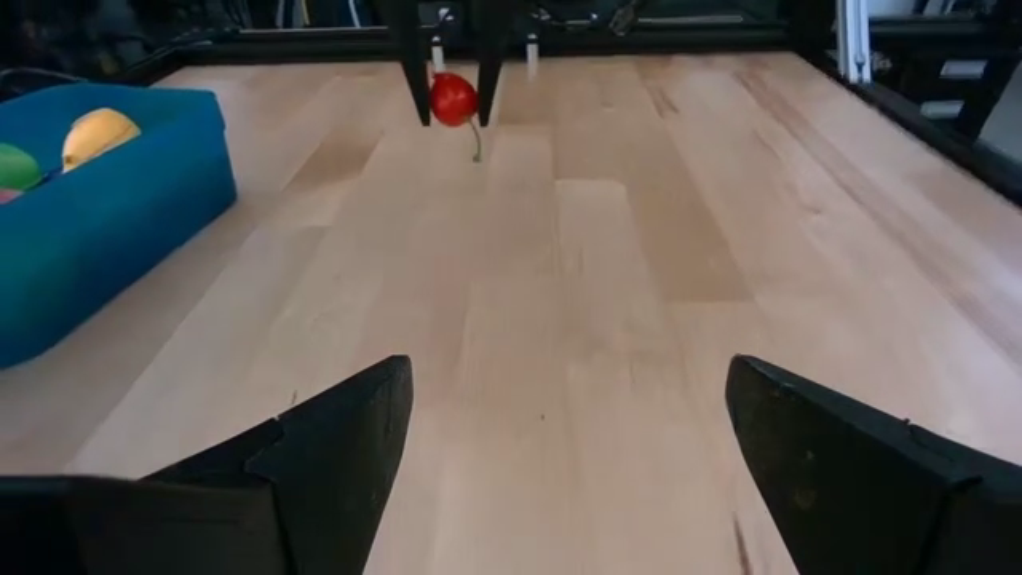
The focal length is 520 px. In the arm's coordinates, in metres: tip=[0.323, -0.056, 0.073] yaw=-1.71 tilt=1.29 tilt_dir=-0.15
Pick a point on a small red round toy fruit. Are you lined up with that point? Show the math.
Small red round toy fruit: pixel (452, 93)
Going straight down, the gripper lands at: (547, 572)
Offset right in the image ~ -0.041 m
Offset up in the image ~ 0.183 m
Image right, in the arm's axes = (cos(yaw), sin(yaw)) = (cos(-1.71), sin(-1.71)) = (-0.139, -0.990)
Image up, in the arm's axes = (-sin(yaw), cos(yaw)) = (0.990, -0.139)
Move = offset right * image right + offset up * image up = -0.041 * (-0.139, -0.990) + 0.183 * (0.990, -0.139) = (0.187, 0.015) m
New position = tip + move = (0.323, -0.056) + (0.187, 0.015) = (0.510, -0.041) m
Length of the move = sqrt(0.187**2 + 0.015**2) = 0.188 m
Lined up (within 0.02 m)? 0.188 >= 0.02, so no
